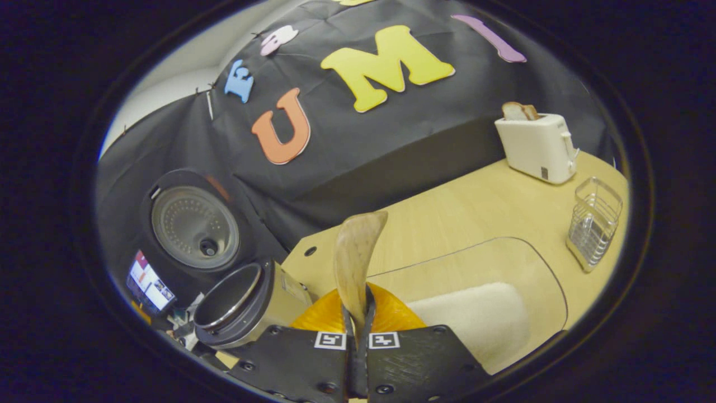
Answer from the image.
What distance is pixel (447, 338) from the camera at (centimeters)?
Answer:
6
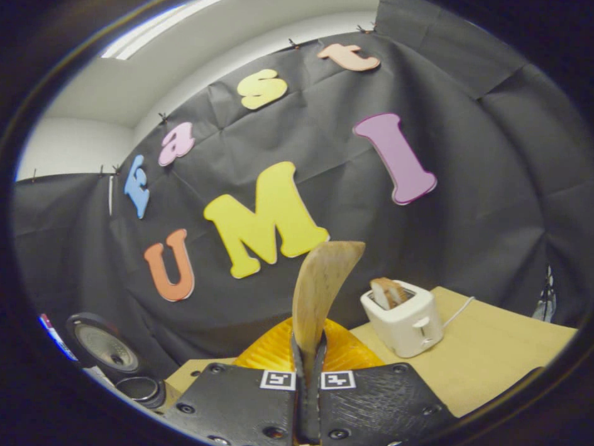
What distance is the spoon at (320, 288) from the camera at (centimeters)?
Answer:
9
